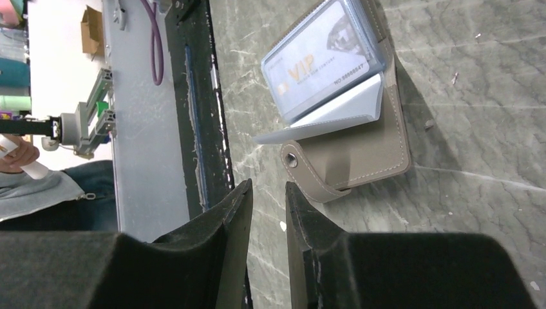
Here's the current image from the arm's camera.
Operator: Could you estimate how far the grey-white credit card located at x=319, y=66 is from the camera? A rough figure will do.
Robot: ~210 mm
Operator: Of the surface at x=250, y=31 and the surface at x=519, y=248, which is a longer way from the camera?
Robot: the surface at x=250, y=31
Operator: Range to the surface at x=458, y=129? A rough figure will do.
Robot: ~163 mm
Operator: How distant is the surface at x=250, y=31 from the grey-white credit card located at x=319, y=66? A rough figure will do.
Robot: ~136 mm
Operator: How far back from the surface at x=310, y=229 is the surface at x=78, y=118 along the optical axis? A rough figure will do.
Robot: ~842 mm
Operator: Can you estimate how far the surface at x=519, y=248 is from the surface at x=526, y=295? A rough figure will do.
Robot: ~155 mm
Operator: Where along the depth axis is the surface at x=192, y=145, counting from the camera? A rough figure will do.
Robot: ~404 mm
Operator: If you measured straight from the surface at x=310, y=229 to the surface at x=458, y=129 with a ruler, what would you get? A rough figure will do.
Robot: ~131 mm
